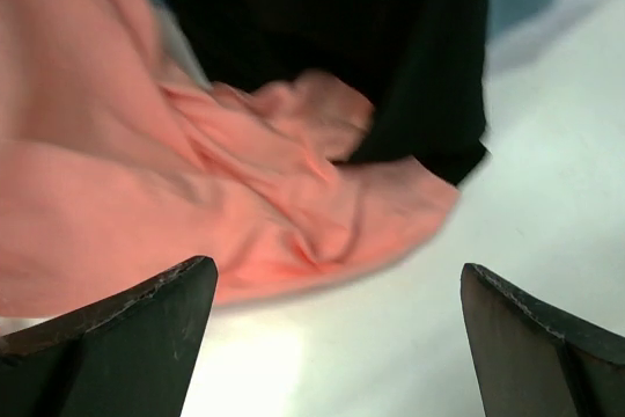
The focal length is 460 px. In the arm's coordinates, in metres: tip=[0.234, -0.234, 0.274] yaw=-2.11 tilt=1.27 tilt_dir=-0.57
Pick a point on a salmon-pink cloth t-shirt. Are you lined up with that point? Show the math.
Salmon-pink cloth t-shirt: pixel (125, 170)
Going straight down, the gripper lands at: (325, 354)
Offset right in the picture ~ -0.137 m
Offset up in the picture ~ 0.103 m
Picture right, in the arm's axes = (cos(yaw), sin(yaw)) = (cos(-2.11), sin(-2.11)) = (-0.513, -0.858)
Picture up, in the arm's axes = (-sin(yaw), cos(yaw)) = (0.858, -0.513)
Move = offset right * picture right + offset up * picture up = -0.137 * (-0.513, -0.858) + 0.103 * (0.858, -0.513) = (0.159, 0.065) m
Target = tip + move = (0.234, -0.234) + (0.159, 0.065) = (0.393, -0.169) m
Length of the move = sqrt(0.159**2 + 0.065**2) = 0.172 m
Lined up (within 0.02 m)? 0.172 >= 0.02, so no
